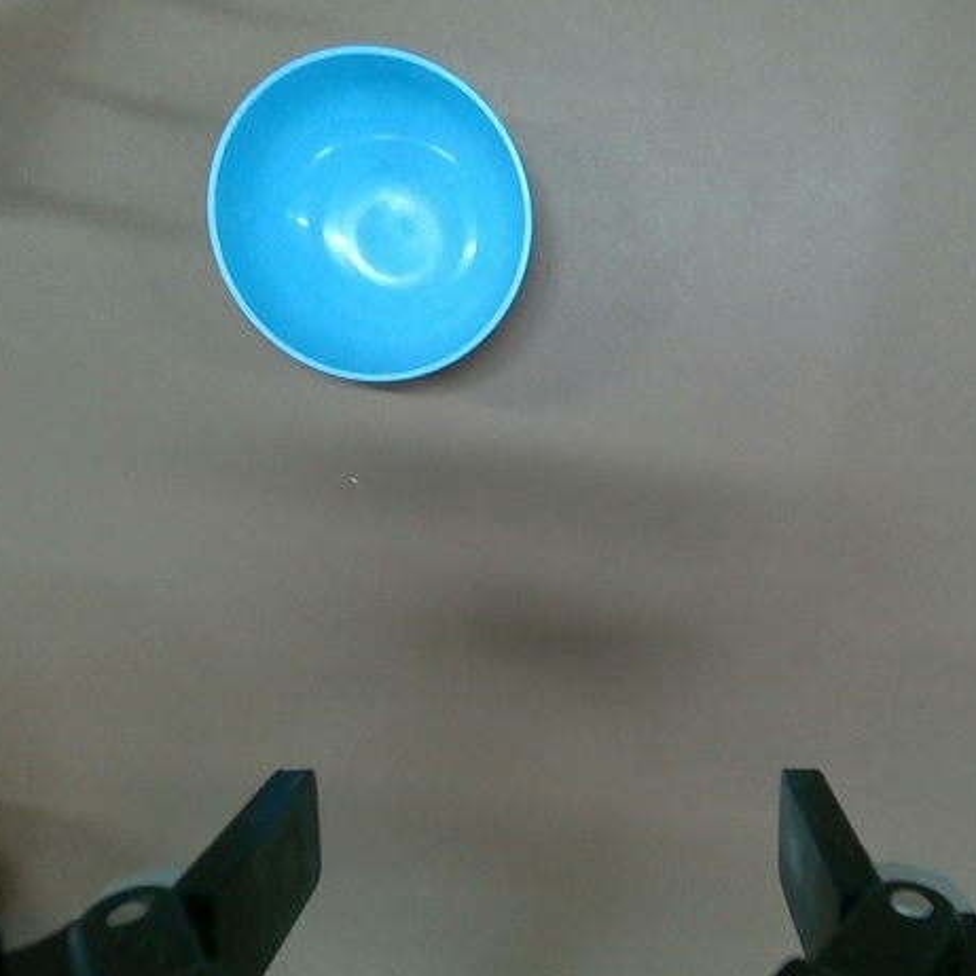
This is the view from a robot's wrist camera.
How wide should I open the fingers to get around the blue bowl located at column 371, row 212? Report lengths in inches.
5.2

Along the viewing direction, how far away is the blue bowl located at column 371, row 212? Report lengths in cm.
37.5

